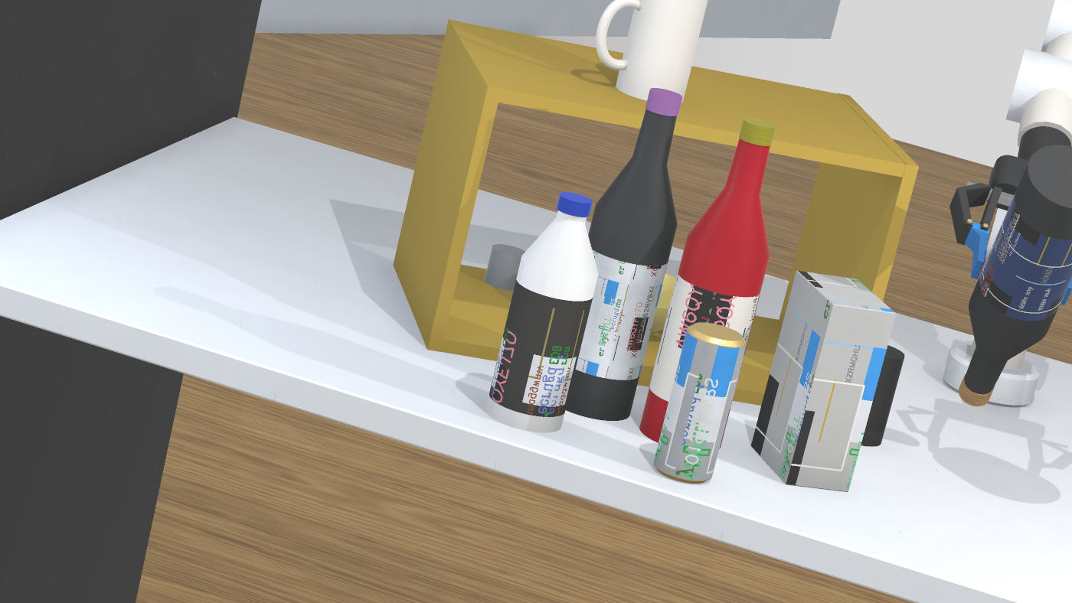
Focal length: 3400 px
Relative to the camera, the box at (822, 381) sits at a depth of 10 feet.
The camera's distance to the spot at pixel (811, 467) comes out to 10 feet.
The bottle at (628, 268) has a depth from the camera of 10 feet.
